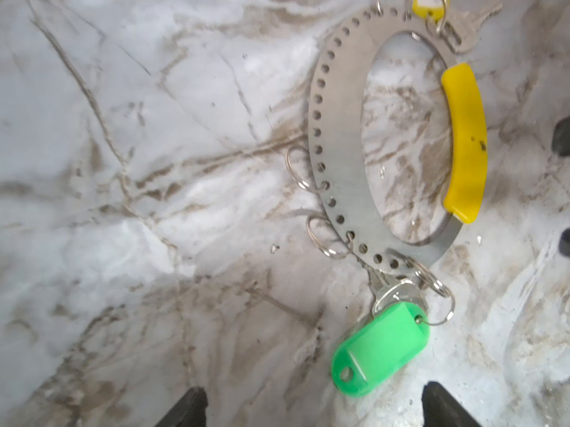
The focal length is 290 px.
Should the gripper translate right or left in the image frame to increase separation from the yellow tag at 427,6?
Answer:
left
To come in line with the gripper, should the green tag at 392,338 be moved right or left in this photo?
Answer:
left
